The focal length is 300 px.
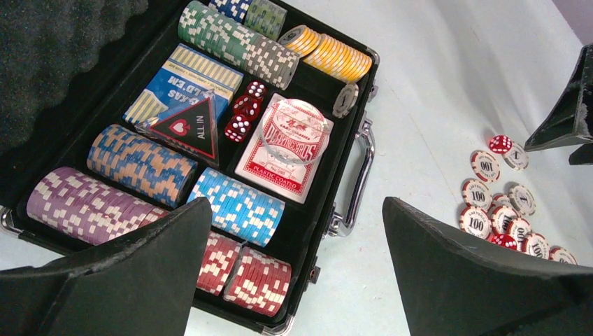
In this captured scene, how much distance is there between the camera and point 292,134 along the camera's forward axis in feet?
0.899

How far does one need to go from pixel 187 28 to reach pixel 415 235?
26.2 cm

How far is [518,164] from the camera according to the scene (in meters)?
0.380

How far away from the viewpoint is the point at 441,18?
445mm

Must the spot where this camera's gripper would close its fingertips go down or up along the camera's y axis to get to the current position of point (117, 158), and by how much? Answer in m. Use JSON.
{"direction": "up", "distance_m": 0.025}

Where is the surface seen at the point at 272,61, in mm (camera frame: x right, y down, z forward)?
(-24, -98, 277)

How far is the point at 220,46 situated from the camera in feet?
0.899

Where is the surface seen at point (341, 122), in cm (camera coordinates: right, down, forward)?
(4.2, -4.5, 29.3)

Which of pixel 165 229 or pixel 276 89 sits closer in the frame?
pixel 165 229

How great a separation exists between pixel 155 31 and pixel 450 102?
0.349 metres

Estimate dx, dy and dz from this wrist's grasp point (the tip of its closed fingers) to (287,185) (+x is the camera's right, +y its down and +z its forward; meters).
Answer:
(-0.007, -0.004, 0.110)

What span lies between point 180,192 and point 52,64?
0.395ft

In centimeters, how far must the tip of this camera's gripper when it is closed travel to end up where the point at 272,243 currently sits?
10.3

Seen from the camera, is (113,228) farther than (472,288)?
Yes

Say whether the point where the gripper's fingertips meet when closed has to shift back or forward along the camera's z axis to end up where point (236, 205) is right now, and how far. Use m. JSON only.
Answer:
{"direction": "forward", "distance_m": 0.071}

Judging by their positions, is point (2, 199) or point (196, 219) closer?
point (196, 219)

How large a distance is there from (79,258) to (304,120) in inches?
8.87

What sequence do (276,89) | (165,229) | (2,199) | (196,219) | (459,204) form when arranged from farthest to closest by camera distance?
1. (459,204)
2. (276,89)
3. (2,199)
4. (196,219)
5. (165,229)

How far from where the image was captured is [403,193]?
0.321 meters

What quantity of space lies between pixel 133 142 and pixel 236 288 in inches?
5.00

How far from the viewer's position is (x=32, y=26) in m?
0.183

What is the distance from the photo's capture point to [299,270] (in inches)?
8.76

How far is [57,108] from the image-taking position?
0.211 meters

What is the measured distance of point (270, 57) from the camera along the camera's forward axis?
276 mm

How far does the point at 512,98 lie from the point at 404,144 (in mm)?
216

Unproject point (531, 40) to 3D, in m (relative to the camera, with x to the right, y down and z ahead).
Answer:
(0.387, -0.213, 0.494)

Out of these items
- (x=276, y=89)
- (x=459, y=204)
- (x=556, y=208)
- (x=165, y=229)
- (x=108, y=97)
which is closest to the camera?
(x=165, y=229)
